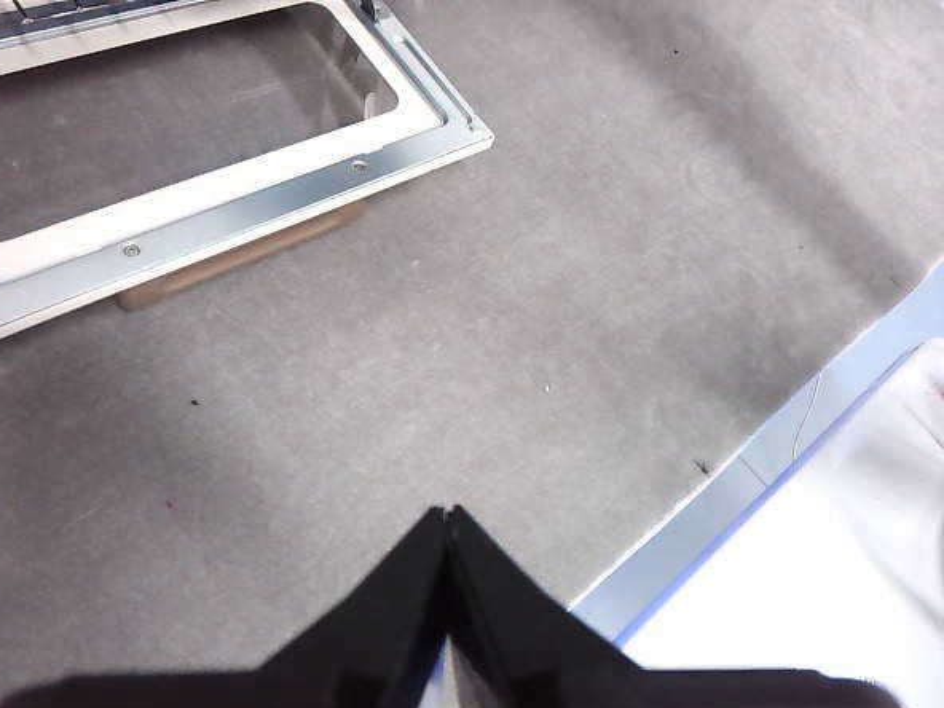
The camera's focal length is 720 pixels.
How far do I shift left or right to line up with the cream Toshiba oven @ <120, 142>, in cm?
17.7 centimetres to the left, roughly.
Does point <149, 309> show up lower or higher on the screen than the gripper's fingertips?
In the picture, point <149, 309> appears higher than the gripper's fingertips.
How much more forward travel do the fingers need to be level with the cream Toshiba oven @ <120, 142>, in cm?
Looks like 31.0 centimetres.
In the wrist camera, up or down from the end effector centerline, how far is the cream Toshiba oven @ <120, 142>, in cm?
Estimate: 5.5 centimetres up.
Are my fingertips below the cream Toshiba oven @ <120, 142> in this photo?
Yes.
